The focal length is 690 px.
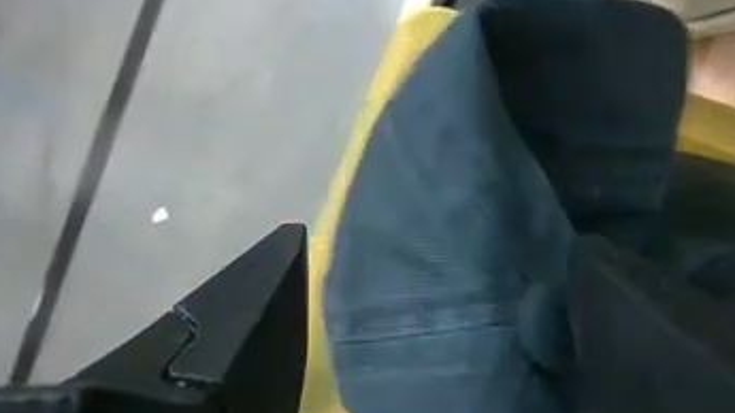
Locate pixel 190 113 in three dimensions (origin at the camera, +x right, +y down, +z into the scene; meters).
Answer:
(-0.420, -0.223, 1.653)

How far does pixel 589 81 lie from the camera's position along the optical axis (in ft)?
0.530

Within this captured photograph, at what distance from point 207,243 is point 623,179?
1.494 meters

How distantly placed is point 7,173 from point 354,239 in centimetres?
219.6

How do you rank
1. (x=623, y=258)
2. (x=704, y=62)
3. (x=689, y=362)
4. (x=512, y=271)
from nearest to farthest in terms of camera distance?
(x=689, y=362) → (x=623, y=258) → (x=512, y=271) → (x=704, y=62)

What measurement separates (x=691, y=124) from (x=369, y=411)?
0.567 feet

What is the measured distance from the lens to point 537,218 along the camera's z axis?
4.79 inches

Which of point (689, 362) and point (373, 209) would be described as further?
point (373, 209)

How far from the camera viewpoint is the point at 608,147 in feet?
0.555

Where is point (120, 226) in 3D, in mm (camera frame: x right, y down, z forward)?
(-618, 47, 1771)

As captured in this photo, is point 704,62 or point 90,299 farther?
point 90,299

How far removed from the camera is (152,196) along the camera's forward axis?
1711 mm

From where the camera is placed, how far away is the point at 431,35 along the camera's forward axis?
26.8 cm

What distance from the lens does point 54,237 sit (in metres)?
1.920

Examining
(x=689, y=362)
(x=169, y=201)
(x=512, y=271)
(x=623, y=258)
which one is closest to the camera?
(x=689, y=362)

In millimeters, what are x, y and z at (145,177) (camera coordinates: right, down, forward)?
(-545, -74, 1729)

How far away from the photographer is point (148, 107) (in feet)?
5.698

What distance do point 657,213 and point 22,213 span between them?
6.920ft

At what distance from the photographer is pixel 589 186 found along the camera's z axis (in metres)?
0.169

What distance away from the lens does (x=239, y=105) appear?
1567mm

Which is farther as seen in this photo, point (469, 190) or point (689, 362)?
point (469, 190)

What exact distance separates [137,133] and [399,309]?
173.8 cm

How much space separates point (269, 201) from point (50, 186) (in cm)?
79.8
